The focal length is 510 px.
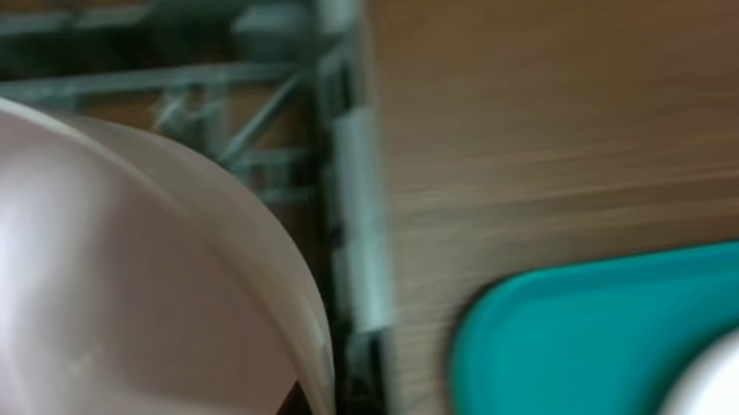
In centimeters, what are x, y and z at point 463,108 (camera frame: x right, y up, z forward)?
(4.8, 5.2, 27.3)

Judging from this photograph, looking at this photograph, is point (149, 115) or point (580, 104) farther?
point (580, 104)

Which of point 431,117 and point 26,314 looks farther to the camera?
point 431,117

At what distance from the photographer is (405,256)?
256 mm

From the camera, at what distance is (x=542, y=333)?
0.25 m

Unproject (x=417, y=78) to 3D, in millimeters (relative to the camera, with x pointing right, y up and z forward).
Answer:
(25, 68, 273)

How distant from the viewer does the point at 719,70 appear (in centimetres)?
29.4

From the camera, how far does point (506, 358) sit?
25.0 cm

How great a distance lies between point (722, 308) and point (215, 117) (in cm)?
26.8

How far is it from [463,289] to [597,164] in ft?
0.32

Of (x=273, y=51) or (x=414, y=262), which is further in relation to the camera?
(x=414, y=262)

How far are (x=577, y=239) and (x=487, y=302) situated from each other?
0.06m

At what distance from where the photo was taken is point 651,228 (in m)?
0.27

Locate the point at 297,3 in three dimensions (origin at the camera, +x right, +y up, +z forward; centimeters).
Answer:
(-2.7, 7.4, 18.7)

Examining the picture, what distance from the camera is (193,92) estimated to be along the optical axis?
24.4 centimetres

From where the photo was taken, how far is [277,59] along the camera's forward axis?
0.24 metres

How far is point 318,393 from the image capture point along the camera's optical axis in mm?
77

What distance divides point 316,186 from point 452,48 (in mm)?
109

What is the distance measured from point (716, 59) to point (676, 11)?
0.03 m

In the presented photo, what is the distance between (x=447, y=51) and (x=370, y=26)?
0.04 meters

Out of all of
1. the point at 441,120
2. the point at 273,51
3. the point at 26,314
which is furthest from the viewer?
the point at 441,120

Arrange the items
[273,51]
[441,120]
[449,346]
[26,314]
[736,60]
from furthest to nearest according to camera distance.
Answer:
1. [736,60]
2. [441,120]
3. [449,346]
4. [273,51]
5. [26,314]

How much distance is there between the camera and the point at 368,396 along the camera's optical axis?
0.268ft
